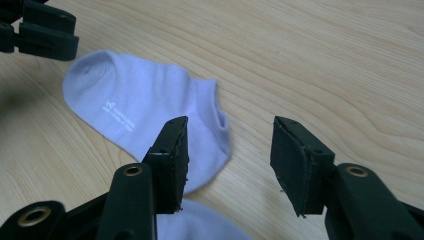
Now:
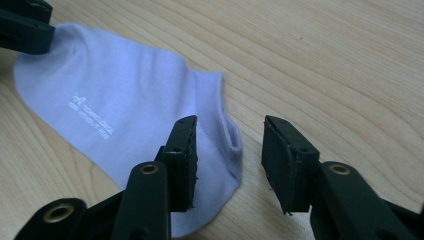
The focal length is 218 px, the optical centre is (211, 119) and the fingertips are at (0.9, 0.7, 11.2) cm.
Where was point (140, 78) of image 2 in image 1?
[155, 86]
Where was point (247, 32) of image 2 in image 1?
[236, 49]
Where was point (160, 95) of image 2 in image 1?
[170, 97]
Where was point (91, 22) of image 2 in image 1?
[117, 49]
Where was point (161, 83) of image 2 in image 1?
[170, 88]
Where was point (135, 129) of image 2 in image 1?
[152, 122]
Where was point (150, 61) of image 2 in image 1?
[162, 74]
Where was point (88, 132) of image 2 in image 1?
[117, 127]
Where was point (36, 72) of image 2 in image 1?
[79, 87]
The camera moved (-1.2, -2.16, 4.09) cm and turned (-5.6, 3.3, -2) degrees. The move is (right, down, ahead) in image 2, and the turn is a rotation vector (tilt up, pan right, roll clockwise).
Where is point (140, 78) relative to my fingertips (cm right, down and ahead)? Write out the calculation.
Match in image 1: (155, 86)
Lens distortion: small
With the camera's turn undone = (155, 86) rotated by (5.6, -3.3, 2) degrees = (142, 61)
Disparity in y = 61 − 78 = -17 px
Pixels from centre = 61 − 119 = -58 px
Depth = (focal length × move down − pixels from centre × move ahead) ÷ disparity = (218 × (-2.16) − (-58) × 4.09) ÷ (-17) = (-470.88 − (-237.22)) ÷ (-17) = -233.66 ÷ (-17) = 13.7 cm
Right of the camera = (x − centre x) × depth ÷ focal length = (140 − 211) × 13.7 ÷ 218 = -4.5 cm
Down from the camera = (y − centre y) × depth ÷ focal length = (78 − 119) × 13.7 ÷ 218 = -2.6 cm
Offset = (right, down, depth) − fingertips = (-4.5, -2.6, 13.7) − (0.9, 0.7, 11.2) = (-5.4, -3.3, 2.5) cm
Would the fingertips close on that exact spot? no
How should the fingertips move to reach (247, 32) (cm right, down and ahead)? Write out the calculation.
Match in image 1: (236, 49)
Lens distortion: small
With the camera's turn undone = (236, 49) rotated by (5.6, -3.3, 2) degrees = (227, 26)
Disparity in x = 227 − 247 = -20 px
Pixels from centre = 227 − 211 = 16 px
Depth = (focal length × move right − pixels from centre × move ahead) ÷ disparity = (218 × (-1.2) − 16 × 4.09) ÷ (-20) = (-261.6 − 65.44) ÷ (-20) = -327.04 ÷ (-20) = 16.4 cm
Right of the camera = (x − centre x) × depth ÷ focal length = (247 − 211) × 16.4 ÷ 218 = 2.7 cm
Down from the camera = (y − centre y) × depth ÷ focal length = (32 − 119) × 16.4 ÷ 218 = -6.5 cm
Offset = (right, down, depth) − fingertips = (2.7, -6.5, 16.4) − (0.9, 0.7, 11.2) = (1.8, -7.2, 5.2) cm
Would the fingertips close on that exact spot? no
